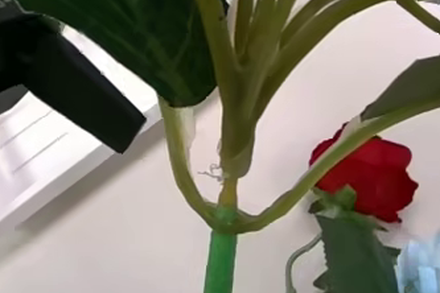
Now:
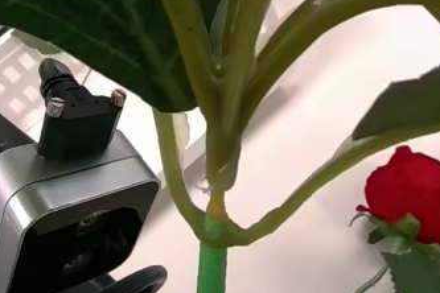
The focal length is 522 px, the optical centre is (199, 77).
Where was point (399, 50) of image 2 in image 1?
[355, 31]
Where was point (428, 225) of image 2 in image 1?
[365, 197]
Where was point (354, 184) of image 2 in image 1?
[304, 157]
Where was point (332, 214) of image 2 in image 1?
[277, 183]
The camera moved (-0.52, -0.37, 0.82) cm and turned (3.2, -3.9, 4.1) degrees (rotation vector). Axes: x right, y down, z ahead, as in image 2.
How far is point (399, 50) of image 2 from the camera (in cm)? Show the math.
Same point in image 1: (355, 31)
Lens distortion: small
With the camera's turn undone = (355, 31) rotated by (-3.2, 3.9, -4.1) degrees = (391, 47)
Shift in x = 391 - 399 = -8 px, too small to triangulate
Depth by eye ≈ 53.1 cm
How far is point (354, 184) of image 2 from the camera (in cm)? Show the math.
Same point in image 1: (304, 157)
Lens distortion: small
With the camera's turn undone = (304, 157) rotated by (-3.2, 3.9, -4.1) degrees = (349, 179)
Shift in x = 349 - 354 = -5 px, too small to triangulate
Depth by eye ≈ 46.3 cm
